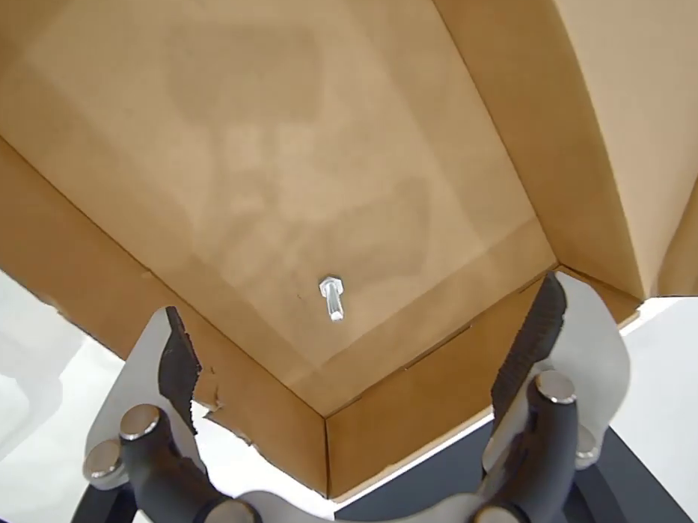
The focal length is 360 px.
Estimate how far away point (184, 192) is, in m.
0.187
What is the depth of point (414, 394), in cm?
23.7
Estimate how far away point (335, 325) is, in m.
0.237
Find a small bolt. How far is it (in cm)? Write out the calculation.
Pixel: (333, 301)
Edges: (331, 275), (332, 321)
Size in the image = √((332 - 331)² + (321 - 275)²) = 46 px
True size ≈ 3.0 cm
Depth = focal length · true size / size in the image = 360 · 3.0 / 46 = 23.5 cm
